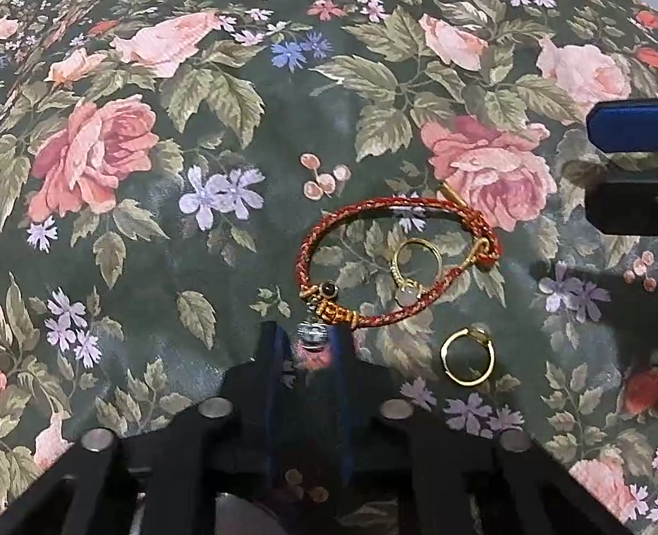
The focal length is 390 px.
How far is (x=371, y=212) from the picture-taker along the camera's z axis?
13.7cm

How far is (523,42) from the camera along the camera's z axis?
0.487 feet

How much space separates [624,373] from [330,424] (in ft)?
0.366

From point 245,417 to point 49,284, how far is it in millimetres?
91

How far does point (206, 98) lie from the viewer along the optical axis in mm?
132

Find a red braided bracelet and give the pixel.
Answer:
(396, 260)

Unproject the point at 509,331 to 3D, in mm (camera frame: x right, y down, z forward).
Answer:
(64, 23, 127)

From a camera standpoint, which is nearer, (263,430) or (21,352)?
(263,430)

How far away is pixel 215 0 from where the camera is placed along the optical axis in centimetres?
18.9

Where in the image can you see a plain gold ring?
[467, 358]

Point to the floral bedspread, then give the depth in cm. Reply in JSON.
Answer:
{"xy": [181, 114], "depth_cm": 13.0}

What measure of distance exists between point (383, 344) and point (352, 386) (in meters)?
0.038

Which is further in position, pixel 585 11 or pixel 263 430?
pixel 585 11

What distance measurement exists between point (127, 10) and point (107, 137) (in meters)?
0.178

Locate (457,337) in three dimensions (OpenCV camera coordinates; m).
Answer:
(0.044, 0.024, 0.127)

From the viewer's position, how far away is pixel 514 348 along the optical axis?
4.93 inches

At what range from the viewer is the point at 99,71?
0.143 meters

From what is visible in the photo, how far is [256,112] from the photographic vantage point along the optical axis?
0.133 metres

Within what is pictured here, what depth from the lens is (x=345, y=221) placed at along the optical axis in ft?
0.439

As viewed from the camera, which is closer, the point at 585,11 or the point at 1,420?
the point at 1,420
